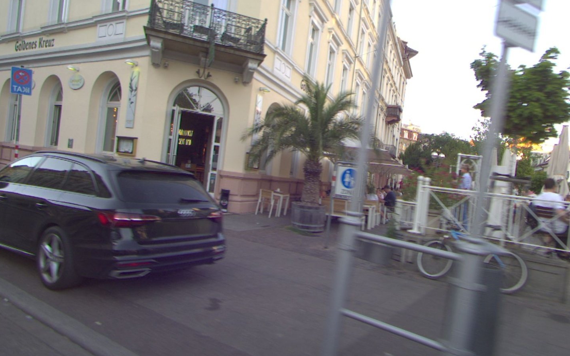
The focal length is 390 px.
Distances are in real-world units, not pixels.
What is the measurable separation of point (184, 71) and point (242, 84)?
1685 mm

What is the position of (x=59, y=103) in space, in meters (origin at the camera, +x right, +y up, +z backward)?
(-8.38, 2.69, -15.71)

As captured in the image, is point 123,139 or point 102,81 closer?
point 123,139

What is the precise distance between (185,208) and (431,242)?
13.2 ft

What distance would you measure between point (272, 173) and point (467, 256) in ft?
33.0

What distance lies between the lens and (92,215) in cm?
418

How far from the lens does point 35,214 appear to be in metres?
4.62

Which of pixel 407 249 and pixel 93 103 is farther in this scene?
pixel 93 103

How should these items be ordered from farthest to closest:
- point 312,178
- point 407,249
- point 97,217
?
point 312,178
point 407,249
point 97,217

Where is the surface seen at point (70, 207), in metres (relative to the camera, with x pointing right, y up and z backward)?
(-2.14, -0.29, -4.20)

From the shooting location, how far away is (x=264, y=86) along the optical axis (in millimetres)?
13258

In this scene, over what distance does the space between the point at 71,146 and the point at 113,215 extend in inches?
449

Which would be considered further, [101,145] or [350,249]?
[101,145]

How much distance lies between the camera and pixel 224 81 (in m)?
12.2

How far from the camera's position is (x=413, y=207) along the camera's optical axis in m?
8.27

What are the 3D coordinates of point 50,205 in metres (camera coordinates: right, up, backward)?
(-2.55, -0.29, -4.60)

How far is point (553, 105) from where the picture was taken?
616 centimetres

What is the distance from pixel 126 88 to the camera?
1222cm

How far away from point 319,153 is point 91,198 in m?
7.27

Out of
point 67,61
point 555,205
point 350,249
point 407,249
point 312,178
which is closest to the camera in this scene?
point 555,205

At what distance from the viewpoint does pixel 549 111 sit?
6238mm

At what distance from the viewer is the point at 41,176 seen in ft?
16.7

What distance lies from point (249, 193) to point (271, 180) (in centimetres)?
234
